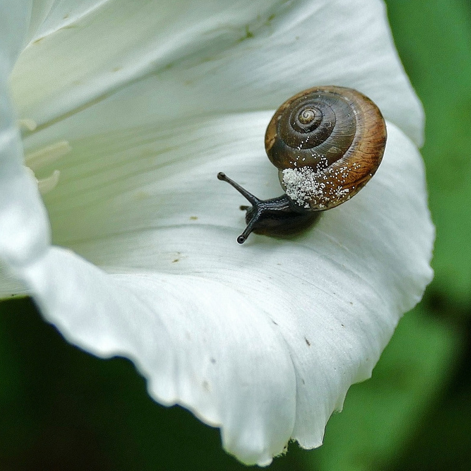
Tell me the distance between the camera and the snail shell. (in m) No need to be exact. 0.12 m
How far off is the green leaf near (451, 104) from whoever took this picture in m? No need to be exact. 0.19 m
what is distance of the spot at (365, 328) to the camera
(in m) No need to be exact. 0.13 m
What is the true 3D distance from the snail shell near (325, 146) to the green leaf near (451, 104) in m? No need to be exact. 0.07 m
